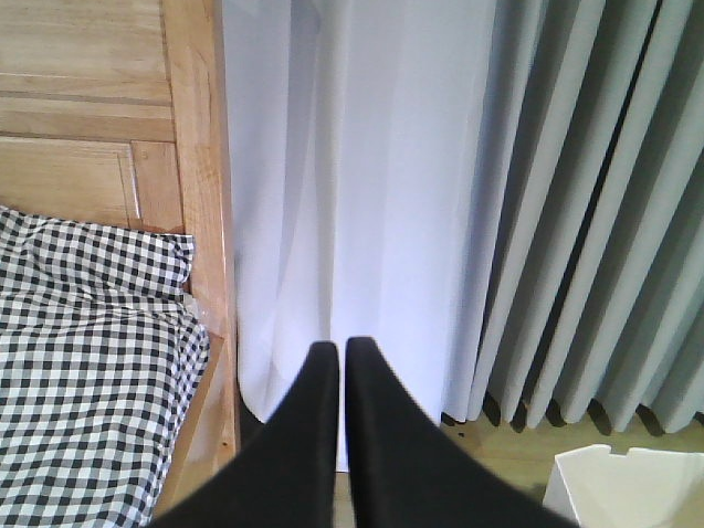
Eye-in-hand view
The depth of the spot at pixel <174, 83> is 72.4 cm.
From the spot at pixel <675, 495> to the spot at pixel <181, 178> it is 80.5 cm.
When the spot at pixel <673, 82> and the spot at pixel <53, 57> are compared by camera distance, the farther is the spot at pixel <673, 82>.
Along the camera's viewing axis, the spot at pixel <675, 495> is 75.4 cm out.
As for the spot at pixel <659, 236> and the spot at pixel <181, 178>, the farther away is the spot at pixel <659, 236>.
Relative to the camera, the spot at pixel <294, 28> sits at a depth of 82.3 cm.
The Euclidean distance from the spot at pixel <659, 236> to the spot at pixel <53, 57> measures 108.4 cm.
Measured in 3D, the distance from the spot at pixel <673, 82> to the spot at pixel <294, 28> is 66.9 cm.
